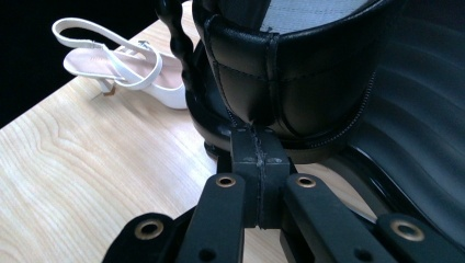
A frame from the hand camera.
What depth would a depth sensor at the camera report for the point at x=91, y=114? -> 34.5 centimeters
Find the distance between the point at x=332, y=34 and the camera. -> 6.9 centimeters
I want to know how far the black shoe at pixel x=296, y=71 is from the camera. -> 7.8 centimeters
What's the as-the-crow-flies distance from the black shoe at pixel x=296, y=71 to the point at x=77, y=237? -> 28.5 centimeters
